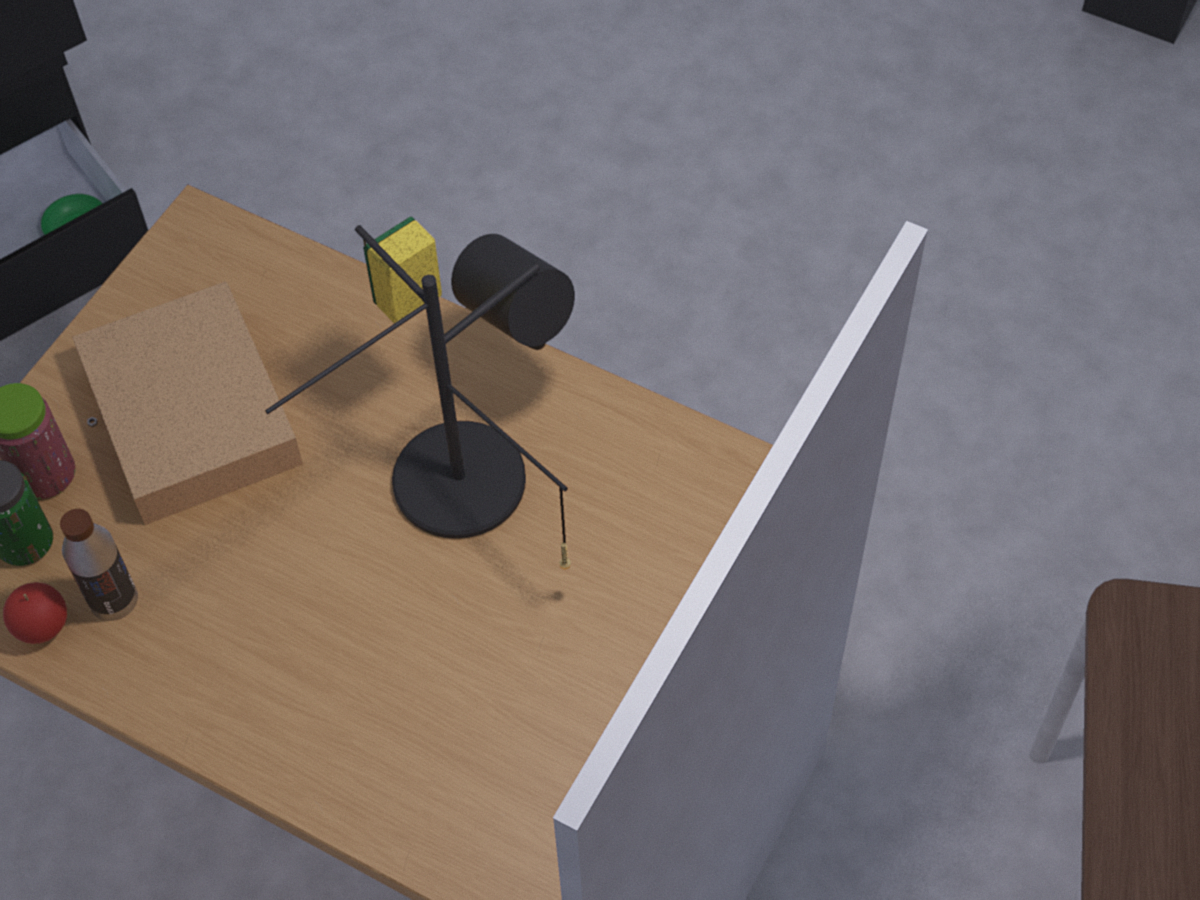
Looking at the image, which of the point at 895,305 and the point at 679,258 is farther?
the point at 679,258

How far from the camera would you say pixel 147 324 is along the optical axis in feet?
6.988

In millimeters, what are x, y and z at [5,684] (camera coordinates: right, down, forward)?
(-834, 329, 2743)

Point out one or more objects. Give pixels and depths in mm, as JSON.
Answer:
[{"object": "jar", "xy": [34, 440], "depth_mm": 1987}, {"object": "box", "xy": [187, 402], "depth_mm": 2075}]

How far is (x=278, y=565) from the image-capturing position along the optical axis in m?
2.030

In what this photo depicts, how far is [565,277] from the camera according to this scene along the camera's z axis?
193.0 centimetres

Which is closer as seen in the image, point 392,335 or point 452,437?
point 452,437

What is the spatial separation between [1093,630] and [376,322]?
0.891m

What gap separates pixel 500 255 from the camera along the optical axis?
1.936 m

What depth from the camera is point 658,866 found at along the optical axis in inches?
71.60

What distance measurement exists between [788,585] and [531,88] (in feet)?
5.540

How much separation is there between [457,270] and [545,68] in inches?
57.46

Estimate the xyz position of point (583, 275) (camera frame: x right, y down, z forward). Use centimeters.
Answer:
(-2.6, -27.7, 310.3)

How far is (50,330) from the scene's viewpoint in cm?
306.6

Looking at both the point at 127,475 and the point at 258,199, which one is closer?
the point at 127,475

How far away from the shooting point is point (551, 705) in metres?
1.941

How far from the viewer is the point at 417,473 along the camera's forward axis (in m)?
2.070

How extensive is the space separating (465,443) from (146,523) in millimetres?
345
